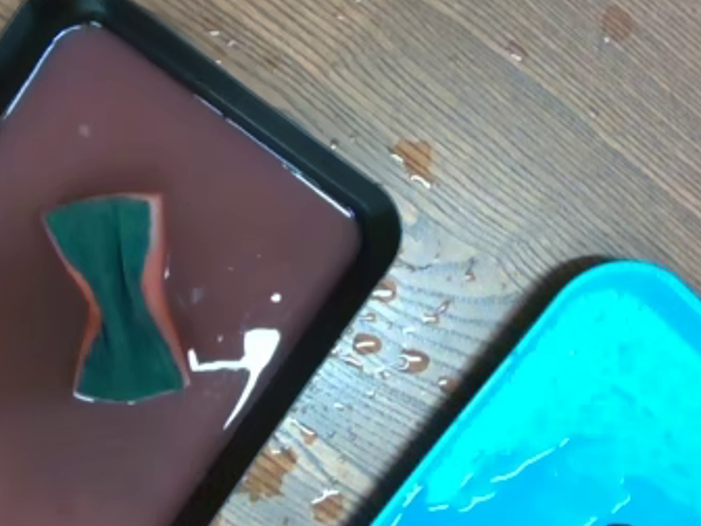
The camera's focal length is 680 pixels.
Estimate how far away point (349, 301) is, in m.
0.332
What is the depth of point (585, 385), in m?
0.360
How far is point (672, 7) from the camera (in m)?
0.353
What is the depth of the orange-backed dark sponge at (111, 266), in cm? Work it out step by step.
Physical span ≈ 8.9 cm
Edges: (100, 196), (134, 398)
Span in pixels = √((134 − 100)² + (398 − 196)²) = 205 px
Distance from the camera = focal length × physical span ÷ span in pixels = 680 × 8.9 ÷ 205 = 29.5 cm
